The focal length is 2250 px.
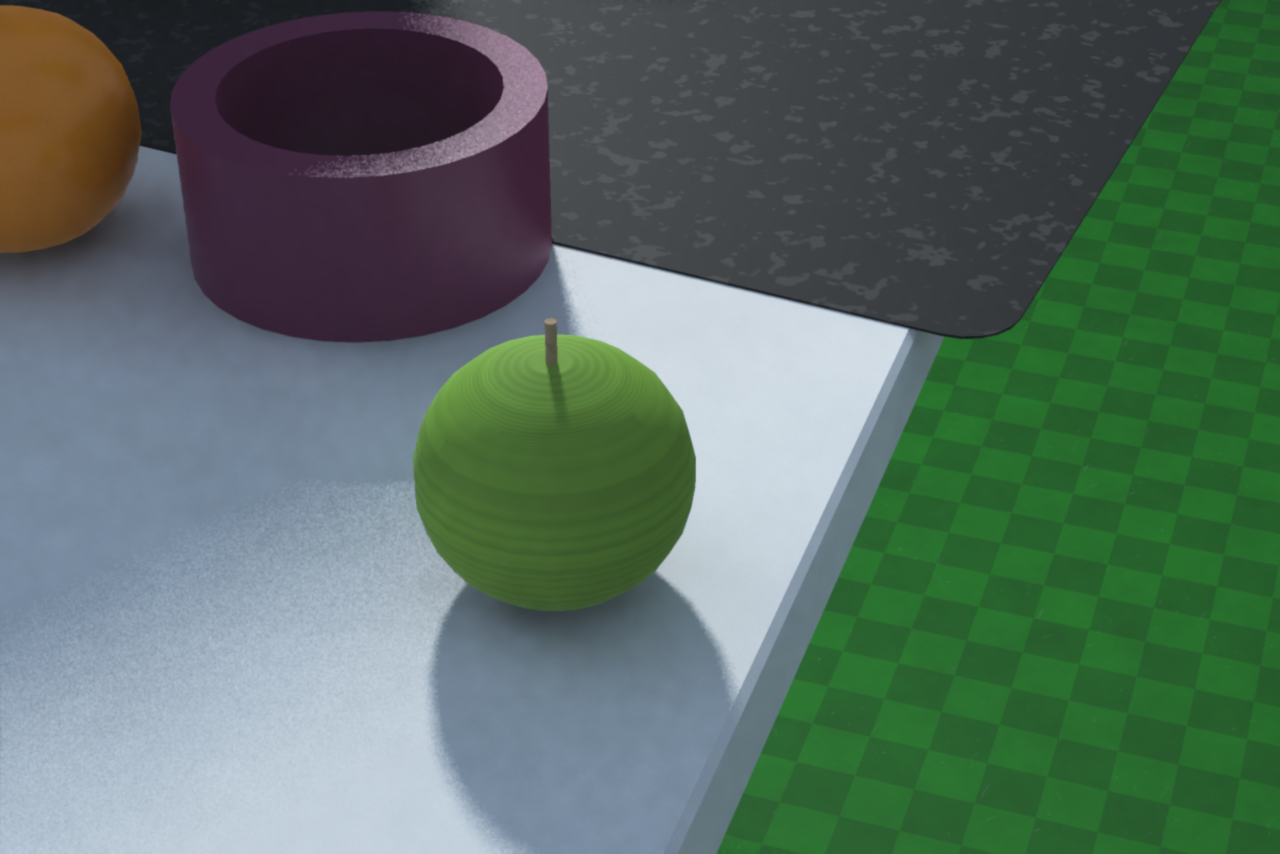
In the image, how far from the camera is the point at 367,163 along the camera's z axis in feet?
1.840

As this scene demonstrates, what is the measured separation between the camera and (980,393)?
203.9 centimetres

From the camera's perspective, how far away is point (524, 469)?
0.457 m

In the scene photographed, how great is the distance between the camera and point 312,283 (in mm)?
573

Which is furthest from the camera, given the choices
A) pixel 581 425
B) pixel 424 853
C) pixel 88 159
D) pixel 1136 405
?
pixel 1136 405

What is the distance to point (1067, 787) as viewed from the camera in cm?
161.8

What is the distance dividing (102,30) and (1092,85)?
321 mm

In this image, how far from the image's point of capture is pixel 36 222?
0.595 metres

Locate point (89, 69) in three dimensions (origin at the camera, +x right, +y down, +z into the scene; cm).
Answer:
(-14.6, -9.5, 59.5)

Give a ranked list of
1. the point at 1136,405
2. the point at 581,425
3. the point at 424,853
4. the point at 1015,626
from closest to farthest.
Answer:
the point at 424,853 < the point at 581,425 < the point at 1015,626 < the point at 1136,405

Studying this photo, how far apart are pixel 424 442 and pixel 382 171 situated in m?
0.108

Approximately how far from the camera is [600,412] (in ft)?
1.519

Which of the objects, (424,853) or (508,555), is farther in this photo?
(508,555)

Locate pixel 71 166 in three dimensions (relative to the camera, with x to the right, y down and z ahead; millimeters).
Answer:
(-149, -68, 590)

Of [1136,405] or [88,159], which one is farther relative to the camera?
[1136,405]

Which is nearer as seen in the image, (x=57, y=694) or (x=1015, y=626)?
(x=57, y=694)

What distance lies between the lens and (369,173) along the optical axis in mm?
556

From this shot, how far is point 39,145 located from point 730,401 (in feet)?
0.629

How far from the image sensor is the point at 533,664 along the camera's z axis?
0.478 metres

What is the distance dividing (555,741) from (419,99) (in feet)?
0.794

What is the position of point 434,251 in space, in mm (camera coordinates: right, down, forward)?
(-52, -45, 572)

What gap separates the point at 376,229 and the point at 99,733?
15.9 cm

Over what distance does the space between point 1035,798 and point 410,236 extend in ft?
3.740
